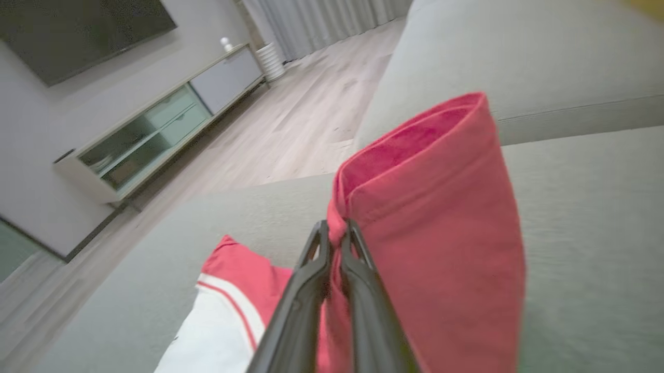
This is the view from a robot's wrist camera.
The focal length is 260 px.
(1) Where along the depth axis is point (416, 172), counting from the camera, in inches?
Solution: 4.0 in
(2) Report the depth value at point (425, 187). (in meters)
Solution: 0.104 m
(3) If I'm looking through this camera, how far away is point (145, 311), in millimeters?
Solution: 329 mm
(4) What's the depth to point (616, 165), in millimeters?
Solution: 214 mm
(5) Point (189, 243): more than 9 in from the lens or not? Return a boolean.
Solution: True
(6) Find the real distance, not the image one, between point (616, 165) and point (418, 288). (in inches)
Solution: 9.7 in
